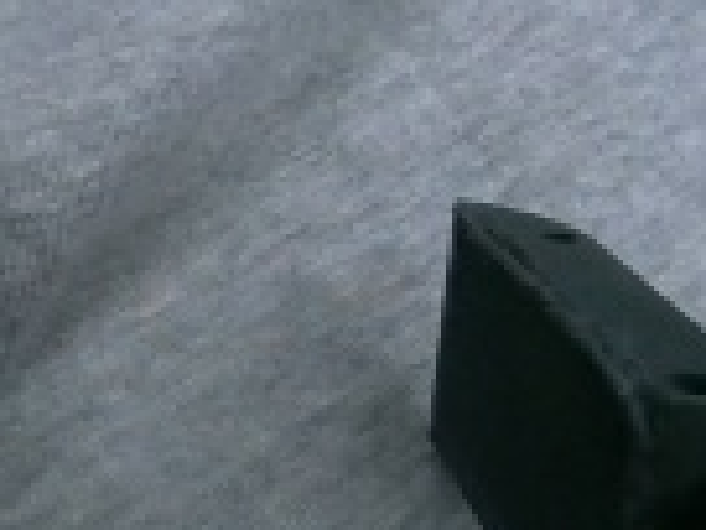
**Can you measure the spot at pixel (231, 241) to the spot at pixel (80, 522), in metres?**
My estimate is 0.034m.

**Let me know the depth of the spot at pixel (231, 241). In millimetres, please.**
It's about 120mm away.

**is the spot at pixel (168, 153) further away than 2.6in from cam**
Yes

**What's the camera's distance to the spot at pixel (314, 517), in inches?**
It's roughly 4.3in from the lens.

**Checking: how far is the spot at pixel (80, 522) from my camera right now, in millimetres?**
It's 101mm away.

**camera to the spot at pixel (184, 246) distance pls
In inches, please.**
4.6in.

